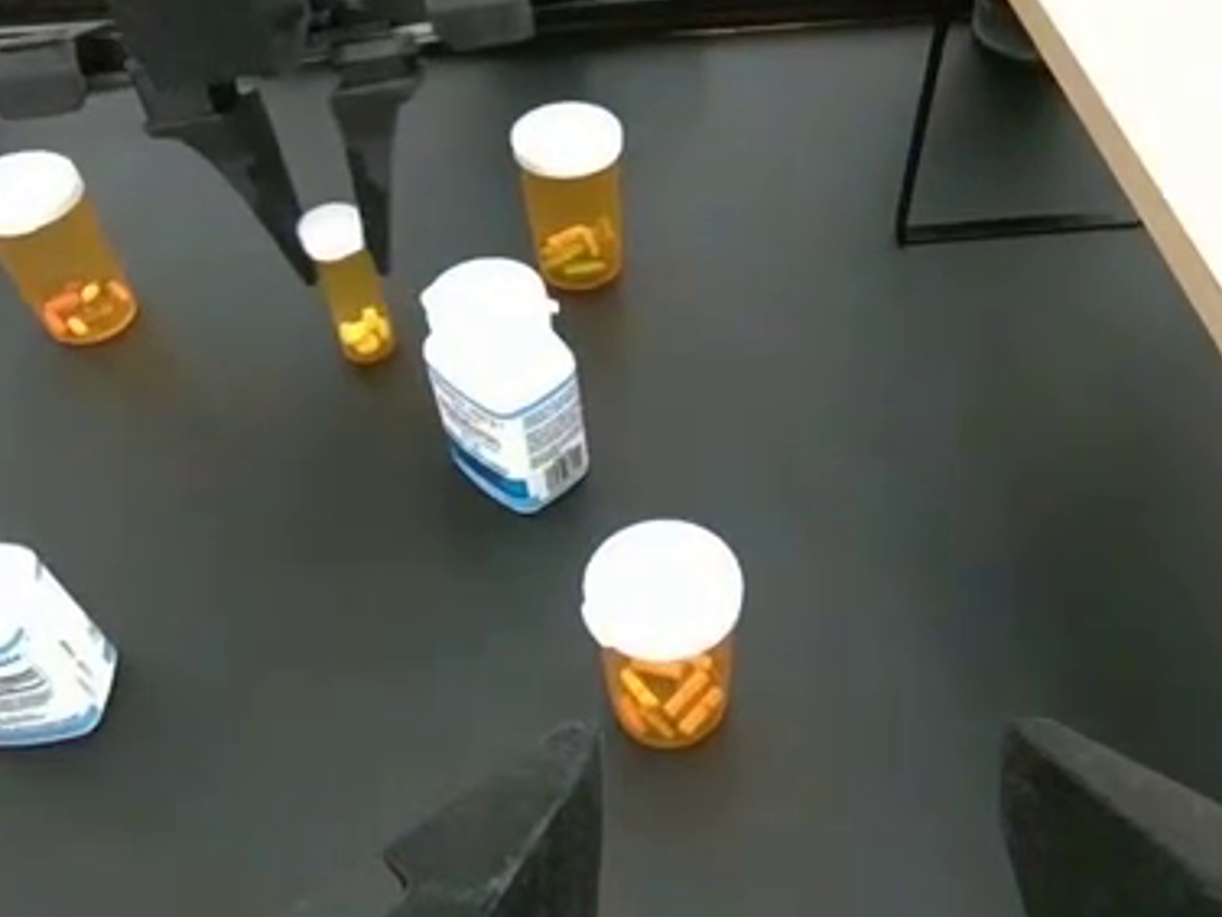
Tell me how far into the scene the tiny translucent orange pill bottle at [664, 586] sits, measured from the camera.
11.7 in

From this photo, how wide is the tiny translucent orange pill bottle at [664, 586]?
1.5 in

